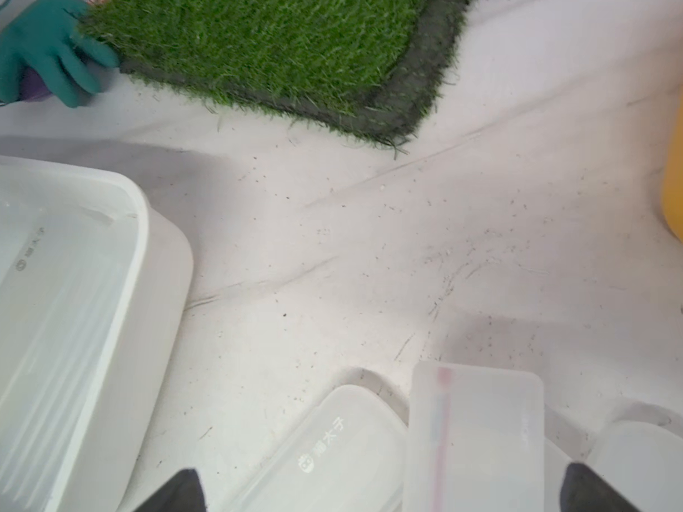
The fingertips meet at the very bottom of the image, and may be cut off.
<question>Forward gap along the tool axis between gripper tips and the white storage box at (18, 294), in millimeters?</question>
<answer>Around 201 mm.</answer>
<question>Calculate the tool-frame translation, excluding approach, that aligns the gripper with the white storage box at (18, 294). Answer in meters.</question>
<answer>Left by 0.296 m, down by 0.063 m.</answer>
